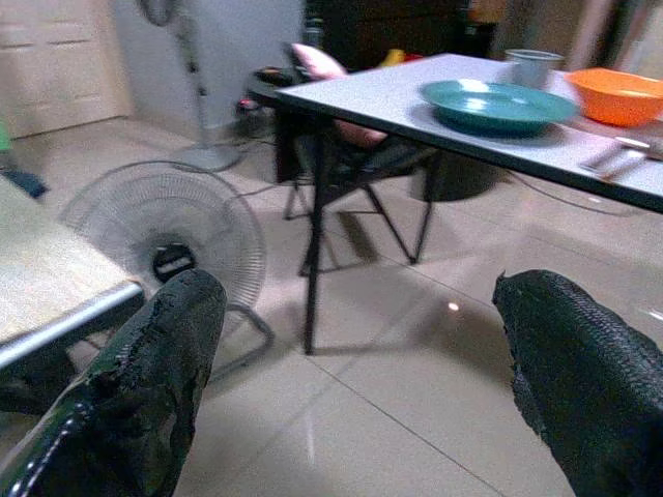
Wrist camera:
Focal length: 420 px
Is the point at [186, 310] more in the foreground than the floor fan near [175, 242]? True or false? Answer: True
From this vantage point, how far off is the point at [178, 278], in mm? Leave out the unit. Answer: 92
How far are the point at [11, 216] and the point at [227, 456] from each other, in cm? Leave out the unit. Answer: 67.4
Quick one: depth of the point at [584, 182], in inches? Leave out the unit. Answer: 18.1
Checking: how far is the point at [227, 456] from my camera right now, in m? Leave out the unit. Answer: 0.879
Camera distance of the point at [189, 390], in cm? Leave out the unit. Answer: 7.4
